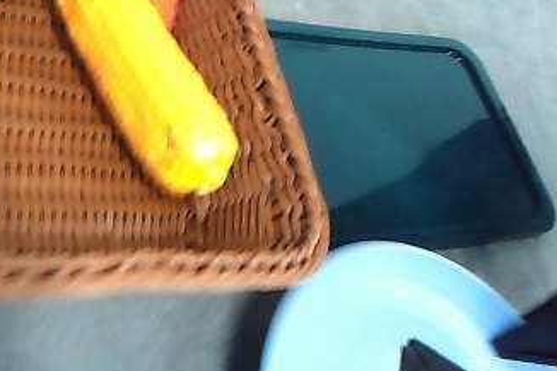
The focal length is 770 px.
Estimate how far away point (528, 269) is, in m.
0.521
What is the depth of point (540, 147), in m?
0.604
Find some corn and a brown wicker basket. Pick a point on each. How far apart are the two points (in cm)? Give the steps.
Corn: at (173, 125), depth: about 35.3 cm
Brown wicker basket: at (7, 190), depth: about 34.5 cm
Offset in the image plane: about 7.9 cm
Depth offset = 35.3 - 34.5 = 0.8 cm
Straight-line distance = sqrt(offset in the image plane^2 + depth offset^2) = sqrt(7.9^2 + 0.8^2) = 7.9 cm
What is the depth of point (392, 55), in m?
0.563
